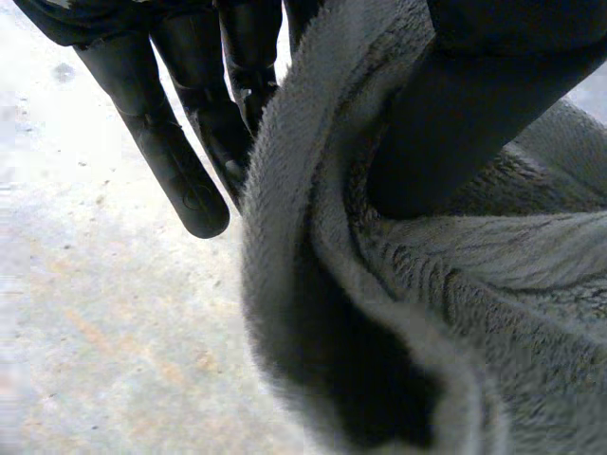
The spot at (50, 150) to the spot at (128, 401), how far in inches? Format: JSON
Answer:
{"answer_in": 20.1}
Could you tell me how far apart the spot at (98, 94) and the spot at (82, 203) really are in inches? Format: JSON
Answer:
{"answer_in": 9.7}
Would you say the spot at (128, 401) lies more than 10in from where the camera is? Format: JSON
Answer:
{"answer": true}
whats closer to the camera the spot at (98, 94) or the spot at (14, 315)
Format: JSON
Answer:
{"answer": "spot at (14, 315)"}
